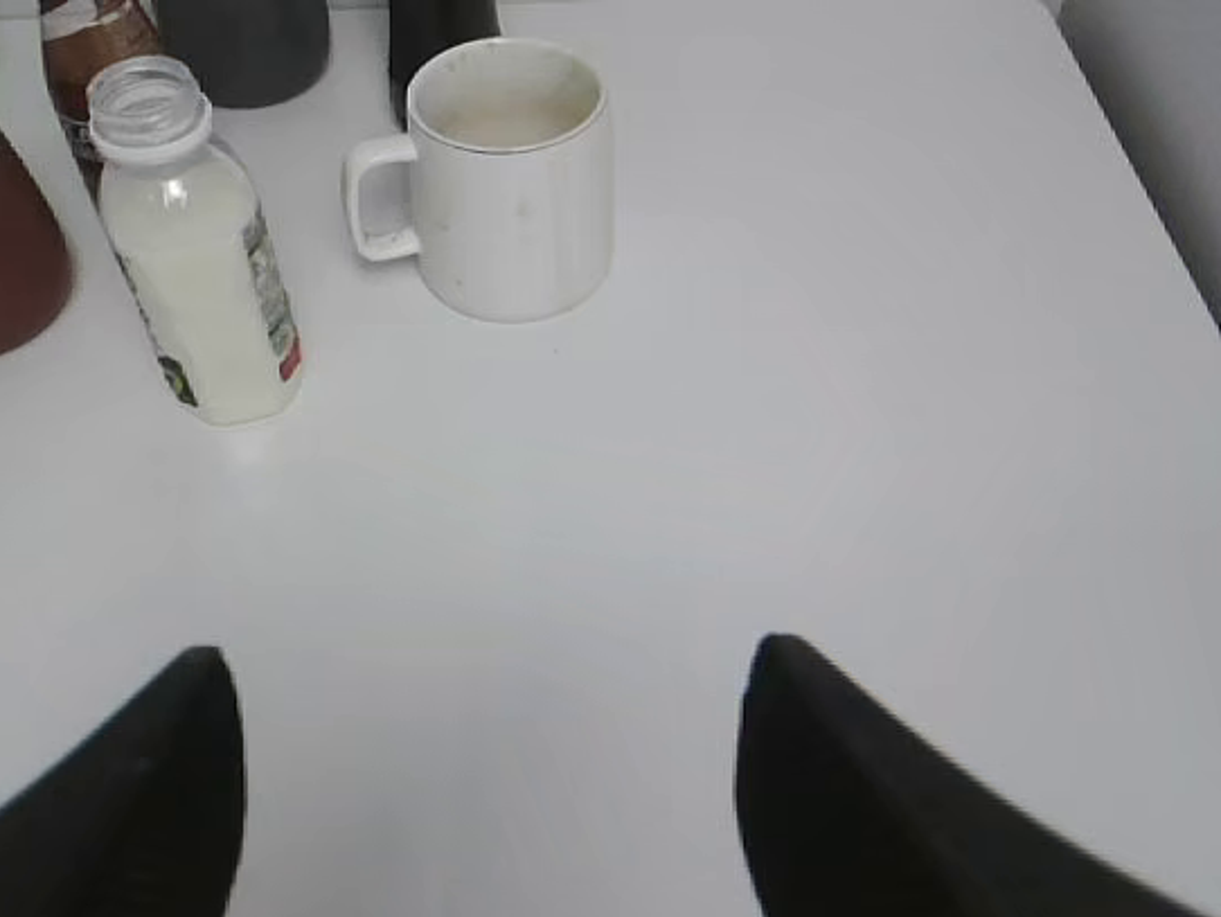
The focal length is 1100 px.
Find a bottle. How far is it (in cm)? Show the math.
Pixel: (181, 215)
Edges: (122, 64), (263, 415)
Size in the image = √((263 - 122)² + (415 - 64)²) = 378 px
Real size ≈ 13.9 cm
Distance from the camera = focal length · real size / size in the image = 1100 · 13.9 / 378 = 40.4 cm
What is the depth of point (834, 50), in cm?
58.3
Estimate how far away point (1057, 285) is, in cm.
47.3
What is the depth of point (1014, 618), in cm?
38.1
